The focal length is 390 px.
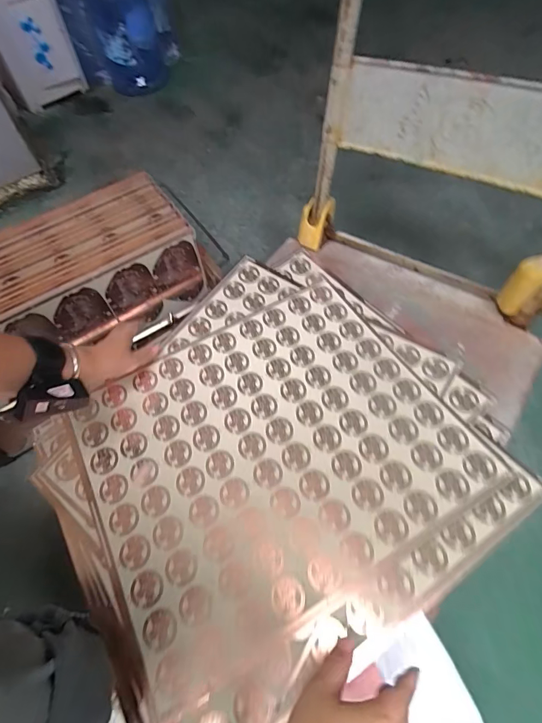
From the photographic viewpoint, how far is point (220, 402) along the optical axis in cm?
55.8

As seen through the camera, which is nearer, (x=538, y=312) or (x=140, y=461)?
(x=140, y=461)

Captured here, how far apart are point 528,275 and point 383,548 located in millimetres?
466

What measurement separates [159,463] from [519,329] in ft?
2.022

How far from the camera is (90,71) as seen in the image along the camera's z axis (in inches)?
55.47

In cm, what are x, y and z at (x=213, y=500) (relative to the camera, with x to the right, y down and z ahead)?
(-7.2, 17.1, 48.9)

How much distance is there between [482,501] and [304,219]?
1.906 ft

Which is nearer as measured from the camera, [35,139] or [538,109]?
[538,109]

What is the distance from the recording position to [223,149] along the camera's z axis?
1.238 m

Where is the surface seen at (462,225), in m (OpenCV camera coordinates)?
(0.513, -0.369, 1.060)

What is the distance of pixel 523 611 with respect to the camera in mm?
617

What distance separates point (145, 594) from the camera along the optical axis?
439 mm

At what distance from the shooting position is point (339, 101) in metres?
0.622

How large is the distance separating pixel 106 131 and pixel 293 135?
0.679m

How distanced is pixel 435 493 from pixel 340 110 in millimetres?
594

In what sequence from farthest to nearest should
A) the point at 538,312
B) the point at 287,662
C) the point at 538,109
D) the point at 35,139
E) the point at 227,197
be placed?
the point at 35,139 > the point at 227,197 > the point at 538,312 > the point at 538,109 > the point at 287,662

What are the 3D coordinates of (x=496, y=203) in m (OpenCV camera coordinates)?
(0.579, -0.410, 1.014)

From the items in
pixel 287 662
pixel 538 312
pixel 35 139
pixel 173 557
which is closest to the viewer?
pixel 287 662

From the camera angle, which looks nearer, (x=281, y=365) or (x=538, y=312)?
(x=281, y=365)

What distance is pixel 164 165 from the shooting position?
1248 mm

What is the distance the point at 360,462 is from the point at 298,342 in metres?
0.199

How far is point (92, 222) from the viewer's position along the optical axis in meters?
0.680

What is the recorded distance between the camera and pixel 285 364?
0.588 meters
